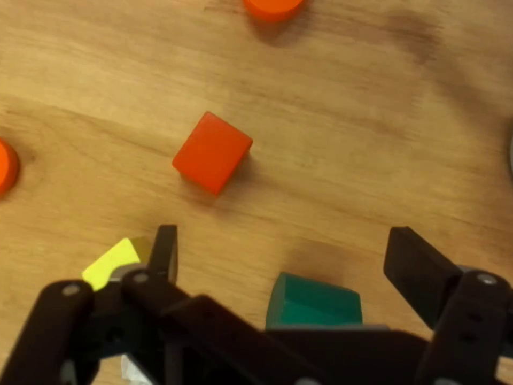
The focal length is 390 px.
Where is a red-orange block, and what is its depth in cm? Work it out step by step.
Pixel: (214, 150)
Edges: (193, 181), (231, 125)
Size in the image = √((231 - 193)² + (181 - 125)²) = 68 px
Physical size ≈ 3.3 cm
Depth = focal length · physical size / size in the image = 390 · 3.3 / 68 = 18.9 cm
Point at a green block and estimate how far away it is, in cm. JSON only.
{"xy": [309, 302], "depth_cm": 18.2}
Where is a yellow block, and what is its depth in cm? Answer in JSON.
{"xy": [131, 250], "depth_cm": 18.7}
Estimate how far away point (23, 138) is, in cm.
22.9
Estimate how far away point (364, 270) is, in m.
0.216
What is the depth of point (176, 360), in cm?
9.7
